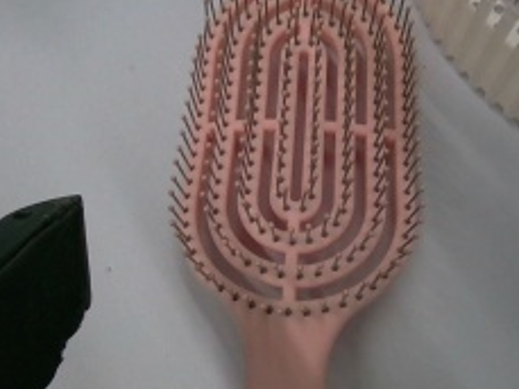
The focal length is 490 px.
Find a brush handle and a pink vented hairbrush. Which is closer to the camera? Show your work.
Brush handle: pixel (288, 347), depth ≈ 12.2 cm
Pink vented hairbrush: pixel (295, 193), depth ≈ 14.6 cm
Comparison: 12.2 < 14.6
Closer to the camera: brush handle
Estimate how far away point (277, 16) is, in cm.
16.4
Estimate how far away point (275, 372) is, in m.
0.120
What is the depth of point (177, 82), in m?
0.175
